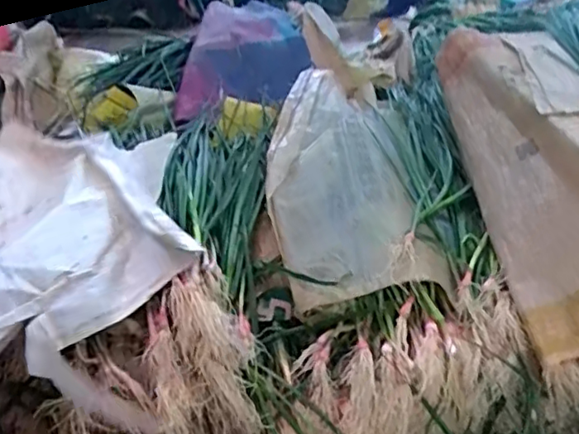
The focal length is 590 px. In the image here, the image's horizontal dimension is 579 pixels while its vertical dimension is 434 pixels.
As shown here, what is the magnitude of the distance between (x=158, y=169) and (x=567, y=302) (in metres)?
0.589

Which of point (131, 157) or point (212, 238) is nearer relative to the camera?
point (212, 238)

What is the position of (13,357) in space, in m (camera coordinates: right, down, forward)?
(-0.363, 0.184, 0.776)

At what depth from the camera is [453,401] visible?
0.686 m

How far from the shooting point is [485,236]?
80.1 cm

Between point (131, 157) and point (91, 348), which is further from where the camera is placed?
point (131, 157)

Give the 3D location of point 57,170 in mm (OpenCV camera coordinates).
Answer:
(-343, -69, 872)

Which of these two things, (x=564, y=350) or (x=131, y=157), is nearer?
(x=564, y=350)

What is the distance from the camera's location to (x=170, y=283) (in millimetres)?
718

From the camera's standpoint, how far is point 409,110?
1.096m

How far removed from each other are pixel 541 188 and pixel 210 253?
0.432 metres

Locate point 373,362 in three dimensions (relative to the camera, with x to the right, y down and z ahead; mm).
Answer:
(95, 165, 671)

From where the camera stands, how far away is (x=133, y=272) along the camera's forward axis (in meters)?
0.730

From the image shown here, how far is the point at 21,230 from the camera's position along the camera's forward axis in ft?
2.574

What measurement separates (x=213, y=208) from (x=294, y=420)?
0.320m

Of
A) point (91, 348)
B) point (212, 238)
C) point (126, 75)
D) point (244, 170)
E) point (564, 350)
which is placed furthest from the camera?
point (126, 75)

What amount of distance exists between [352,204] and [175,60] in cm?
71.9

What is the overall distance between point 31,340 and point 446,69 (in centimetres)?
70.2

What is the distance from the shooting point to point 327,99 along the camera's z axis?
1.022 meters

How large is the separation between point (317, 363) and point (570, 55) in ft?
1.906

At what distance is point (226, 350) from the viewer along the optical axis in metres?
0.715

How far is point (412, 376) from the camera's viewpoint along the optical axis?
2.166 ft

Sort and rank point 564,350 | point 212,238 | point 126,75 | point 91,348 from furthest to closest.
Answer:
1. point 126,75
2. point 212,238
3. point 91,348
4. point 564,350
